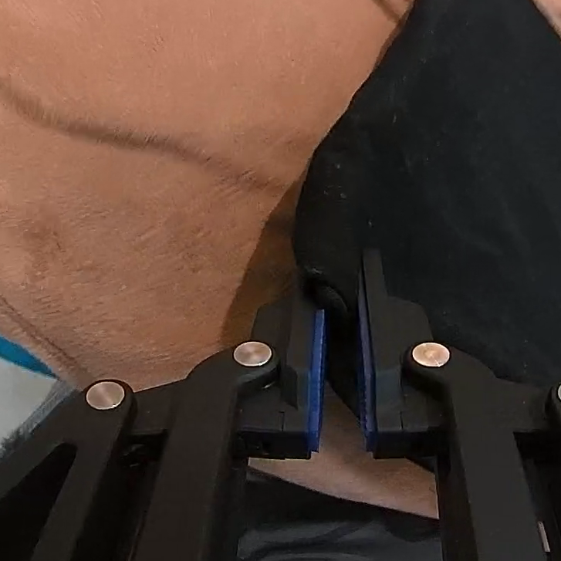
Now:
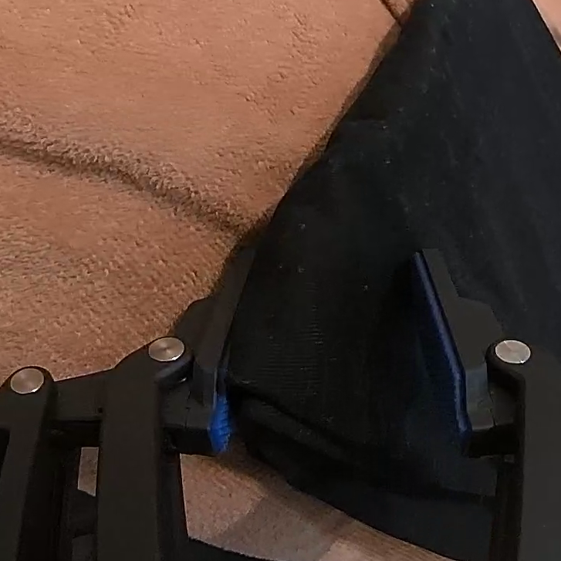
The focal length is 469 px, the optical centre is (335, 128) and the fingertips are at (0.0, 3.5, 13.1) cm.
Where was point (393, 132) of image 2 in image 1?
[390, 109]
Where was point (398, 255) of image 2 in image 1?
[408, 221]
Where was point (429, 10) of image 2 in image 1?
[426, 8]
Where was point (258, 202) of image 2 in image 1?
[281, 167]
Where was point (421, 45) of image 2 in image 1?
[420, 38]
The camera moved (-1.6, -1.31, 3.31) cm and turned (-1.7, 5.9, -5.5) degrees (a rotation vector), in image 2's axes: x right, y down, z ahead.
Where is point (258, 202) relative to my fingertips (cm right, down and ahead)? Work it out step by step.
Same point in image 1: (281, 167)
Lens distortion: small
Without the rotation = (281, 167) rotated by (1.7, -5.9, 5.5) degrees = (229, 146)
Disparity in y = 146 − 202 = -56 px
Pixels from centre = 146 − 128 = 18 px
Depth = (focal length × move down − pixels from centre × move ahead) / disparity = (469 × (-1.31) − 18 × 3.31) / (-56) = (-614.39 − 59.58) / (-56) = -673.97 / (-56) = 12.0 cm
Right of the camera = (x − centre x) × depth / focal length = (258 − 335) × 12.0 / 469 = -2.0 cm
Down from the camera = (y − centre y) × depth / focal length = (202 − 128) × 12.0 / 469 = 1.9 cm
From the fingertips = (right, down, depth) − fingertips = (-2.0, 1.9, 12.0) − (0.0, 3.5, 13.1) = (-2.0, -1.6, -1.1) cm
If I closed now, would that point be between the fingertips? maybe
